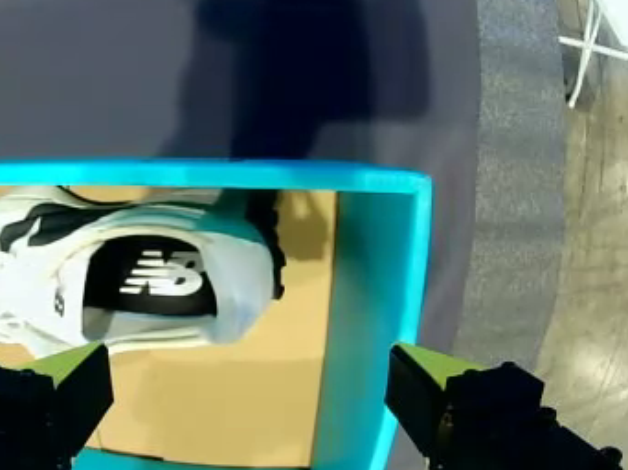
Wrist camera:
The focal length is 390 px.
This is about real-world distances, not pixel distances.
Q1. Point (285, 83) to point (269, 437), how far?
A1. 12.0 inches

Q2. Quick one: depth of point (201, 458)?
A2. 12.6 inches

Q3. Judge whether point (188, 17) lies more than 7 inches away from the camera. (Y/N)
A3. Y

Q4. Distance of point (493, 243) from the lens?
A4. 12.9 inches

Q5. Quick check: how far is point (201, 458) from point (493, 243)?
A5. 13.2 inches

Q6. Looking at this photo, what's the depth of point (458, 67)?
A6. 11.3 inches

